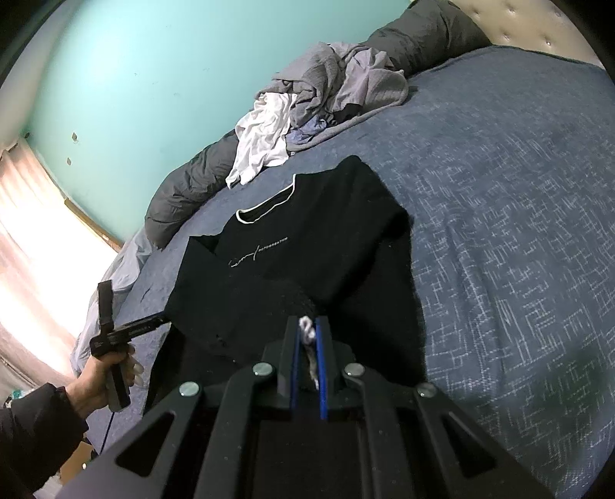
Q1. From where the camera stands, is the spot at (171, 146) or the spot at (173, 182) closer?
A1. The spot at (173, 182).

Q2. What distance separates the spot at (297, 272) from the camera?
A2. Roughly 10.3in.

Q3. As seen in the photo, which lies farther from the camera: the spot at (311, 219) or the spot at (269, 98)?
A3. The spot at (269, 98).

